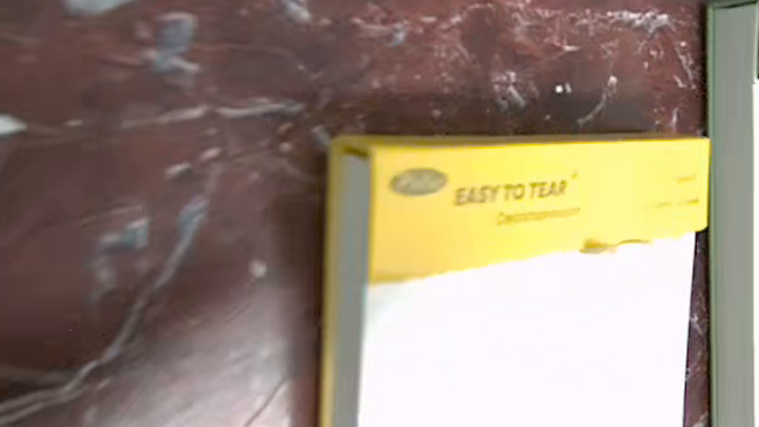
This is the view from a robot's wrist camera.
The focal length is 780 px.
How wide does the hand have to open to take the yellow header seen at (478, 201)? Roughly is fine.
0.02 meters

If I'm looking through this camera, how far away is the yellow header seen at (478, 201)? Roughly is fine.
0.14 meters

